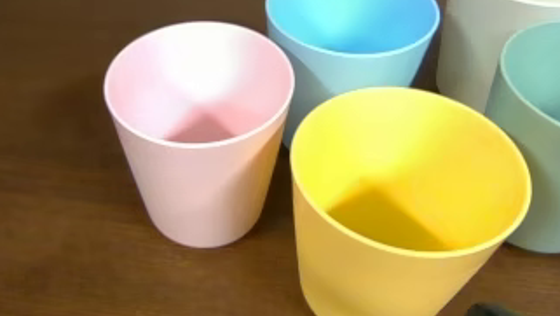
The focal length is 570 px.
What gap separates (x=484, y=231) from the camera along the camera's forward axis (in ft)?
0.704

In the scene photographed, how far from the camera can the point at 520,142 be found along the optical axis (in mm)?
232

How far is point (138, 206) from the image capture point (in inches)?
11.14

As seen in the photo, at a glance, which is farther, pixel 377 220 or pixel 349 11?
pixel 349 11

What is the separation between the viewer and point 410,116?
0.744 ft

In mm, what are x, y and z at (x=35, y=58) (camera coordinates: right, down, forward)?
(-165, -67, 362)

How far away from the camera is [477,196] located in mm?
223

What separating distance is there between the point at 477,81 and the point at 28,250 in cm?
24.3

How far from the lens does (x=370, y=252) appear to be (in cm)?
17.8

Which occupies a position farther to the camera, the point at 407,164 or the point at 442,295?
the point at 407,164

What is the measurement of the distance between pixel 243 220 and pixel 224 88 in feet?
0.204

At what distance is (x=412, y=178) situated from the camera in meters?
0.245

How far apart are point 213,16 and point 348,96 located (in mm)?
215

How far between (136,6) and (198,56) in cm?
18.4

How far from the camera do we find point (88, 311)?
0.795 ft

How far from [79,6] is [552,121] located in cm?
32.9

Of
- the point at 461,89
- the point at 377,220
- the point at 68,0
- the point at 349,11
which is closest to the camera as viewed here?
the point at 377,220

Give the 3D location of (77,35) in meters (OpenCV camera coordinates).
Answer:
(-0.143, -0.086, 0.381)

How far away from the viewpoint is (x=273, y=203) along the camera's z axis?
0.948ft

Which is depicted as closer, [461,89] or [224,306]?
[224,306]

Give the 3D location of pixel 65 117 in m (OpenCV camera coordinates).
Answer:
(-0.128, -0.024, 0.324)

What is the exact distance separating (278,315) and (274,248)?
3.4 cm

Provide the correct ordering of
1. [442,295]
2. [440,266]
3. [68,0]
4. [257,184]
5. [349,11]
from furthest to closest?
[68,0]
[349,11]
[257,184]
[442,295]
[440,266]
